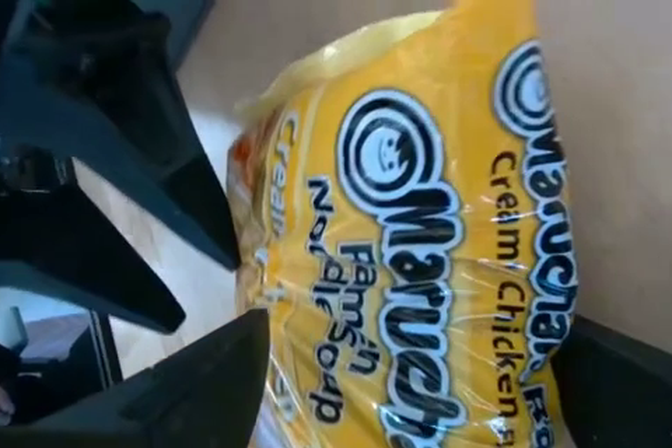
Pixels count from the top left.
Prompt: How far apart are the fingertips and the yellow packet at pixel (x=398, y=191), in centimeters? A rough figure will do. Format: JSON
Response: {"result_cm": 4}

